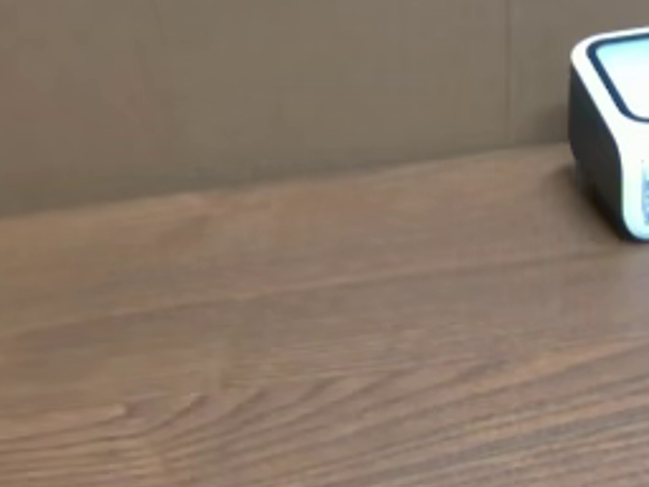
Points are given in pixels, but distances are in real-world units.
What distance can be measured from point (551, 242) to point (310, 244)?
14.7 centimetres

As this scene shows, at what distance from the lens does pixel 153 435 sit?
14.89 inches

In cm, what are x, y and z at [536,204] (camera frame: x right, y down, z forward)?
(13.6, -2.5, 54.6)

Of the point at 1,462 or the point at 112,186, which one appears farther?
the point at 112,186

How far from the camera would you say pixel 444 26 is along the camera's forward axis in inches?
23.73

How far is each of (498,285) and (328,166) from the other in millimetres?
226

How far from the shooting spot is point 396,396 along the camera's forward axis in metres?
0.386

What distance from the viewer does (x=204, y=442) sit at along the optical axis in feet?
1.211

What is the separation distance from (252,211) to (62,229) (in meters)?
0.142

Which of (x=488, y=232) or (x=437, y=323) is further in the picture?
(x=488, y=232)

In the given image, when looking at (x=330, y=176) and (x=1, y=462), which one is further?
(x=330, y=176)

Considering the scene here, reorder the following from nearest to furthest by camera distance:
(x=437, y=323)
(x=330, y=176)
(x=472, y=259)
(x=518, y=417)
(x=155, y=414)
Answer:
(x=518, y=417)
(x=155, y=414)
(x=437, y=323)
(x=472, y=259)
(x=330, y=176)

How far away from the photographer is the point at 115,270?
531 millimetres

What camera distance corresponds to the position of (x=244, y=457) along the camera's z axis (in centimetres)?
35.8

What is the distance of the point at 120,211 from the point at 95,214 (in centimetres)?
2.0

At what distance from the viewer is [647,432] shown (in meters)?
0.347

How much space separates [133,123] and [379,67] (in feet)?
0.619

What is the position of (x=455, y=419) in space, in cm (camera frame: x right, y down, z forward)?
(5.8, 7.9, 36.7)

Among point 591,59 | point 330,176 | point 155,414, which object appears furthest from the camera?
point 330,176

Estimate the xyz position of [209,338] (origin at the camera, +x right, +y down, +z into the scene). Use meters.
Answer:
(-0.064, 0.053, 0.448)

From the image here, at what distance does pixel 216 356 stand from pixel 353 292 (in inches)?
3.54

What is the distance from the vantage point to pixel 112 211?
2.018ft

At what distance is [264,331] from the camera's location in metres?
0.447
